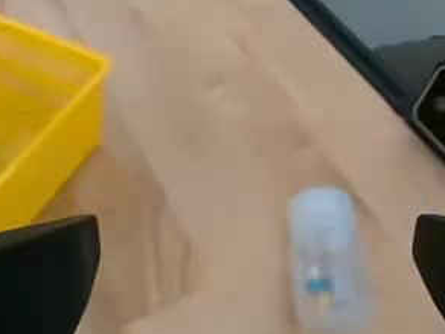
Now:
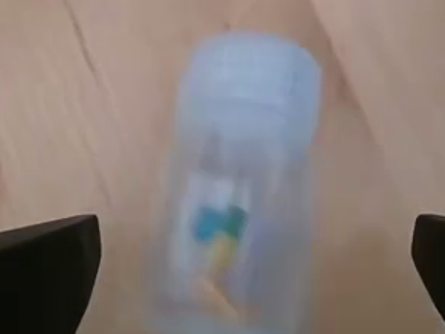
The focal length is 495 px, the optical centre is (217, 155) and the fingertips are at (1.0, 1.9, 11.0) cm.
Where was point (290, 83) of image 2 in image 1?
[339, 208]
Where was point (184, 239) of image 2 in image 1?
[303, 296]
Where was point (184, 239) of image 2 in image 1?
[303, 296]
